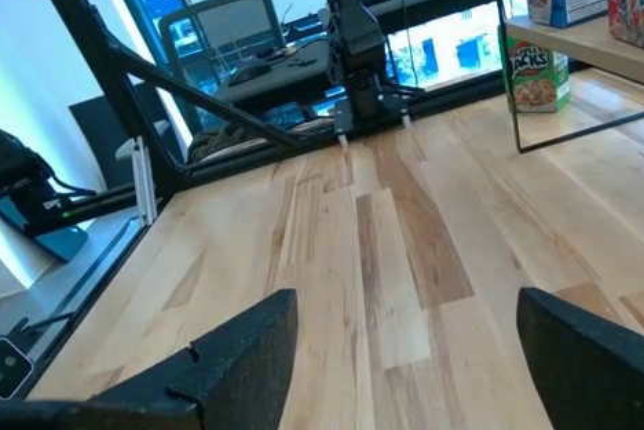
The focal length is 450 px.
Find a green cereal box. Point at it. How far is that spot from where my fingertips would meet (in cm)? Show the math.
Where the fingertips would meet: at (413, 305), depth ≈ 10.9 cm
Green cereal box: at (541, 75), depth ≈ 57.9 cm
Ahead = object depth - fingertip depth = 57.9 - 10.9 = 47.0 cm
Right of the fingertips ≈ 21.3 cm
Down from the fingertips ≈ -22.0 cm
Straight-line distance = sqrt(ahead^2 + right^2 + down^2) = sqrt(47.0^2 + 21.3^2 + (-22.0)^2) = 56.1 cm
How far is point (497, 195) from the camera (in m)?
0.46
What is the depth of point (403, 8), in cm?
104.0
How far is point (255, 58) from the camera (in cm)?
147.5
